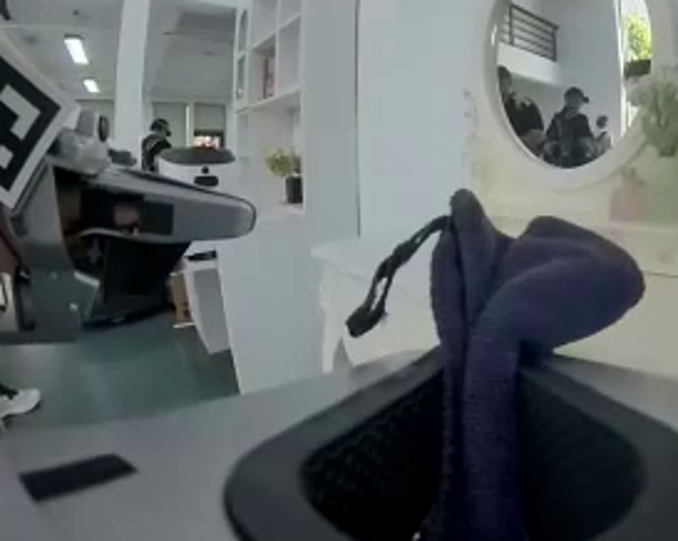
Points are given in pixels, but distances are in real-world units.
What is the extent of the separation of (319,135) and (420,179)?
1.675ft

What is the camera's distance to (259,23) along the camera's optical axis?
6.043 ft

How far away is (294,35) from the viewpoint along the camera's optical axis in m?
1.50

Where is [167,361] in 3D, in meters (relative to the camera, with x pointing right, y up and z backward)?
(-0.892, -0.484, -2.070)

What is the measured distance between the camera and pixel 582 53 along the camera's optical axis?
639mm

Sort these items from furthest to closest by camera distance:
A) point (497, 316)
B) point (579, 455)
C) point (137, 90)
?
point (137, 90)
point (497, 316)
point (579, 455)

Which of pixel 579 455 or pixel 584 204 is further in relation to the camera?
pixel 584 204

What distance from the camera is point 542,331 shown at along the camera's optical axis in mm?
90

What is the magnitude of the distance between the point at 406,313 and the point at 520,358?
64.6cm

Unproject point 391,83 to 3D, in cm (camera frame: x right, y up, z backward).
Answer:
(16.4, 69.2, -128.0)

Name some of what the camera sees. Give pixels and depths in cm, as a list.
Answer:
- cloth [512,286]: 9.3 cm

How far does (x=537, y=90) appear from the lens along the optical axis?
0.77 m

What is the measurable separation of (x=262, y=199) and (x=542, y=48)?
1582mm

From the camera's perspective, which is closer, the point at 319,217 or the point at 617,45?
the point at 617,45

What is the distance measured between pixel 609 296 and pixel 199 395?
6.235ft

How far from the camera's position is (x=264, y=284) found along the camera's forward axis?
60.61 inches

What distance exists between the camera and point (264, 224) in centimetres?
148.6

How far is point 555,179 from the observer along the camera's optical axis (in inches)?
29.79
